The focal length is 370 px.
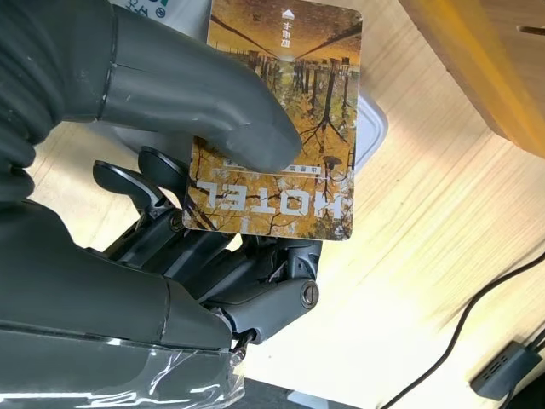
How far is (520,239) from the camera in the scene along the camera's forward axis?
0.311 metres

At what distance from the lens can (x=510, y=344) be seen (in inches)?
14.64

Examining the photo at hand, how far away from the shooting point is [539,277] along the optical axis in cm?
33.9

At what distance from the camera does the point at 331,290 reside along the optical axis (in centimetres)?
27.4

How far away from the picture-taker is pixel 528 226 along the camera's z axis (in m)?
0.307

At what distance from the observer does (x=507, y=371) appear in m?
0.372
